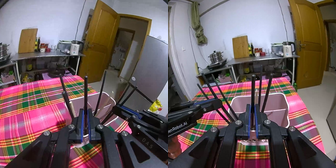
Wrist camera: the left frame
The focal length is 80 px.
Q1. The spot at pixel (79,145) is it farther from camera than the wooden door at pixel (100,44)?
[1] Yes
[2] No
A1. 2

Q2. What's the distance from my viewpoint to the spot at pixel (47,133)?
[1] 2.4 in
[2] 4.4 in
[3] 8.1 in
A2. 1

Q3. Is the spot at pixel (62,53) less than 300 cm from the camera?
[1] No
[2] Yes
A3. 2

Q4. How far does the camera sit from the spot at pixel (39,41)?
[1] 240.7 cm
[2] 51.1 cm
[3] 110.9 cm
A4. 3

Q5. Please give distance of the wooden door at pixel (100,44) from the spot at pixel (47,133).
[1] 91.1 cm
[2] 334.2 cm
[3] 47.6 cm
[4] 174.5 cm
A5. 4

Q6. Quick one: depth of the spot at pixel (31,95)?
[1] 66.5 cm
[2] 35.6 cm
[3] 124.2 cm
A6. 2

